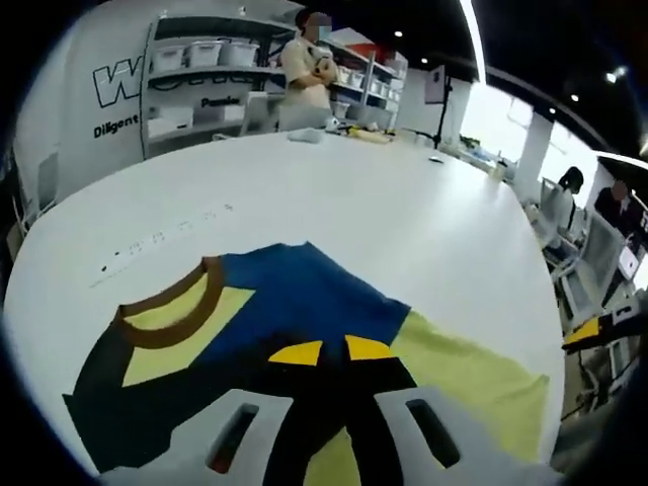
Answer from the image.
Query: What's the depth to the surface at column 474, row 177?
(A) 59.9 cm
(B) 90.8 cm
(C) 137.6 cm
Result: (B) 90.8 cm
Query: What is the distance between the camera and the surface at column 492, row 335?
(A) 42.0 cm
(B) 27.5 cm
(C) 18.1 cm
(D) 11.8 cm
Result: (C) 18.1 cm
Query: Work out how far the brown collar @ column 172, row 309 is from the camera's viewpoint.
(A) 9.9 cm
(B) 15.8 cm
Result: (B) 15.8 cm
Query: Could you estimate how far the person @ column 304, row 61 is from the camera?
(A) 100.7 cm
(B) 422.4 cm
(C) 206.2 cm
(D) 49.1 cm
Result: (A) 100.7 cm
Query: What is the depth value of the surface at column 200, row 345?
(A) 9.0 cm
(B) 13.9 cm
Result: (B) 13.9 cm
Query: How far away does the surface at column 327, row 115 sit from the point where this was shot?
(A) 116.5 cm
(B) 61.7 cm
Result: (A) 116.5 cm
